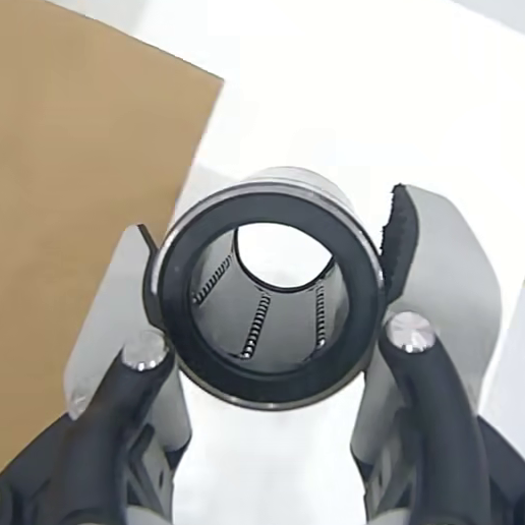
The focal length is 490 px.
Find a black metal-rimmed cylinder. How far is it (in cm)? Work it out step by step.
Position in the image: (257, 342)
Endpoints: (213, 194), (329, 394)
Size in pixels = sqrt((329 - 213)**2 + (394 - 194)**2) = 231 px
Physical size ~ 4.8 cm
Depth = focal length * physical size / size in pixels = 490 * 4.8 / 231 = 10.2 cm
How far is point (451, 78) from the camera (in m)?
0.40
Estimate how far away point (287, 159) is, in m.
0.38
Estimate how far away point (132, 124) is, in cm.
21.9
